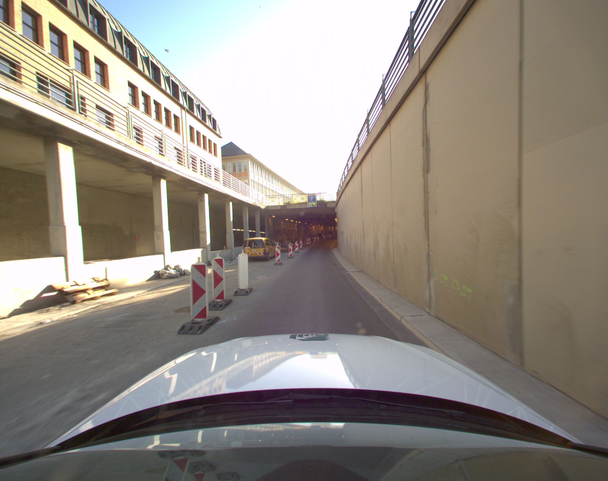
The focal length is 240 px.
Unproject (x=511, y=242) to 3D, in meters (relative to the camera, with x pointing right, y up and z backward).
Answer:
(2.31, -0.03, -2.65)

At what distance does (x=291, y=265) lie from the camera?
49.2 feet

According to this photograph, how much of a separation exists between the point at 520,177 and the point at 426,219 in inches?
84.0

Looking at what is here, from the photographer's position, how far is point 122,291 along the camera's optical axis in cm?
764

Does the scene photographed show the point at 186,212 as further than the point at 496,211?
Yes

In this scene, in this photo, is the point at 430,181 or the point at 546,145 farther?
the point at 430,181

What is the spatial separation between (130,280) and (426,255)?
381 inches

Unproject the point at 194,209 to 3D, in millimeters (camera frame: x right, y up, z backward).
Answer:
(-10306, 2910, -22549)

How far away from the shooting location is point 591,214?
6.16 ft

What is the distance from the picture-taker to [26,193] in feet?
31.7

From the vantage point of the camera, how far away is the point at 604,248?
5.91 feet

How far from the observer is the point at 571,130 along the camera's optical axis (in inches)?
78.6

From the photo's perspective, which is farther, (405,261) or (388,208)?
(388,208)

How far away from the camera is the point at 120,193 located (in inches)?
563

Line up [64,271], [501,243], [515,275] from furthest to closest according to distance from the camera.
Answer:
1. [64,271]
2. [501,243]
3. [515,275]

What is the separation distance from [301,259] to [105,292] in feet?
42.9

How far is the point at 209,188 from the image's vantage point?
48.5 ft

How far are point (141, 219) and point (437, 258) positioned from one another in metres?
17.6

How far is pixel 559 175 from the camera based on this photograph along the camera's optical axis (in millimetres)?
2104

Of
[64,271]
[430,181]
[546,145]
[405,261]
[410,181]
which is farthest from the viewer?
[64,271]

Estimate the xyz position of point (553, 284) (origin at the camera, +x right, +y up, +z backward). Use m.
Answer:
(2.32, -0.40, -2.20)

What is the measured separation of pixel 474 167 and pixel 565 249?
5.00 feet

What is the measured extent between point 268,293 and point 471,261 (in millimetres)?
5239
